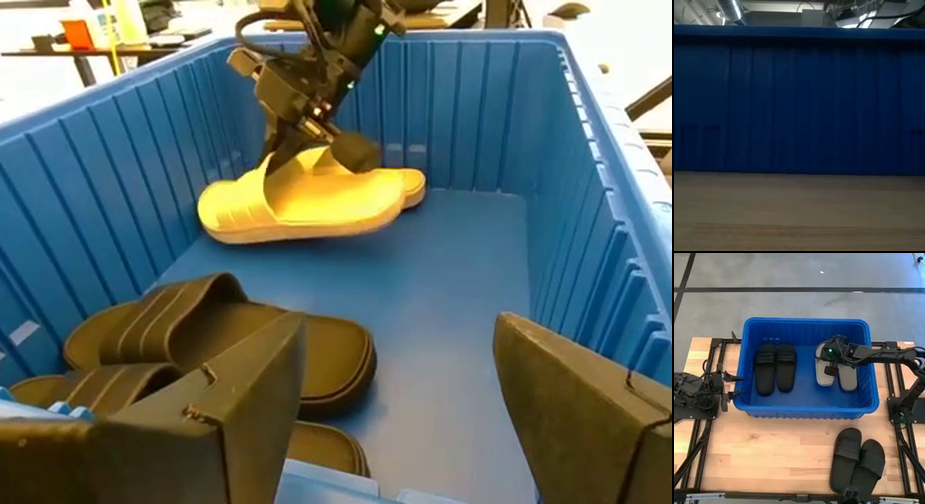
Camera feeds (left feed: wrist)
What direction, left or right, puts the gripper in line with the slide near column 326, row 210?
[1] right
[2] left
2
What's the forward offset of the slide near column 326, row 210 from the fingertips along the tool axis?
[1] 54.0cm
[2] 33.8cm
2
